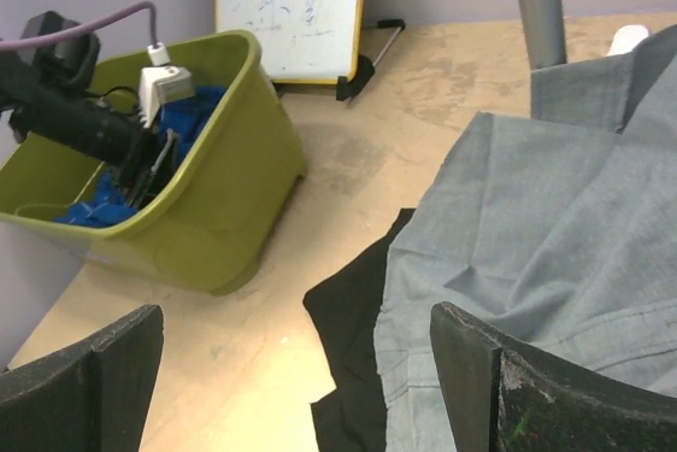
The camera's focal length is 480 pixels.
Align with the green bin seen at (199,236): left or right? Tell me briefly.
Going by the photo, left.
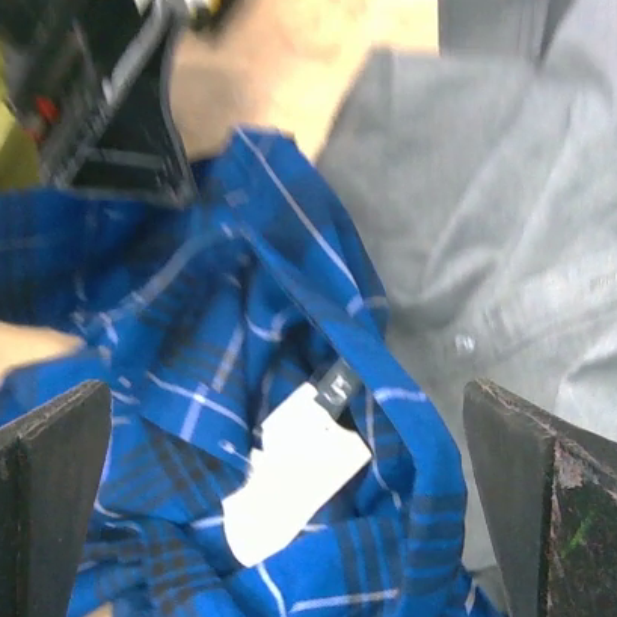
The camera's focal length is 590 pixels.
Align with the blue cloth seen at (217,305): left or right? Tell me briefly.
Going by the photo, left.
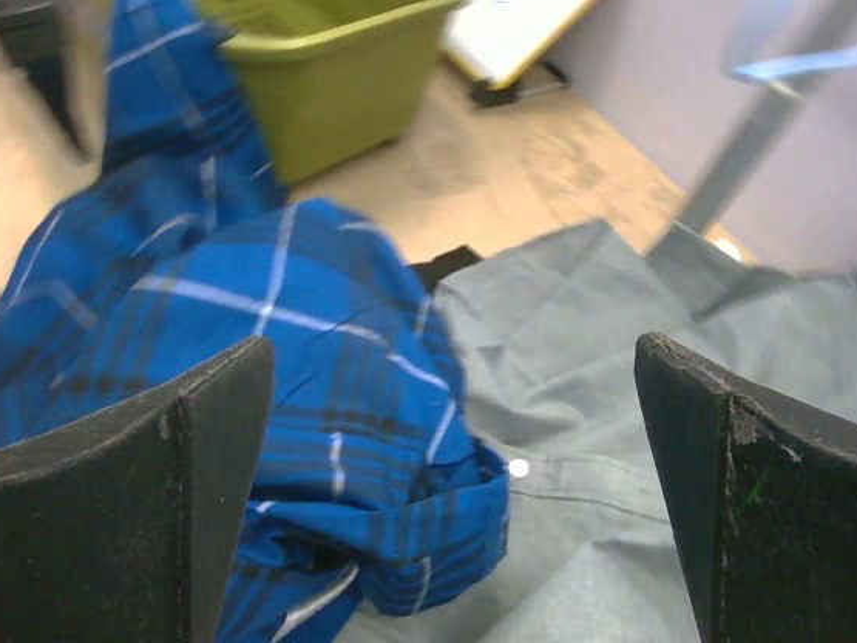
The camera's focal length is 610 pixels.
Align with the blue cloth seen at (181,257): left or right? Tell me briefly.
Going by the photo, left.
